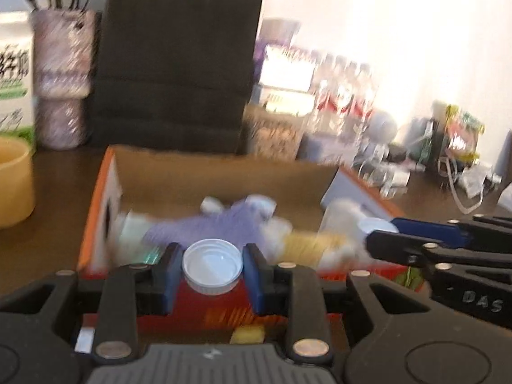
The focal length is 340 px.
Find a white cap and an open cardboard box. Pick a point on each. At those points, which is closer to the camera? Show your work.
White cap: pixel (212, 266), depth ≈ 13.9 cm
Open cardboard box: pixel (216, 174), depth ≈ 44.4 cm
Depths: 13.9 < 44.4
Closer: white cap
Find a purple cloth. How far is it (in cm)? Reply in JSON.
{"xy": [216, 222], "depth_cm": 34.1}
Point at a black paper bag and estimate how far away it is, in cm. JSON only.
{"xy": [176, 57], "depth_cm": 52.8}
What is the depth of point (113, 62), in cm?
51.4
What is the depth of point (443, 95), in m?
0.776
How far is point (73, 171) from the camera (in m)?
0.485
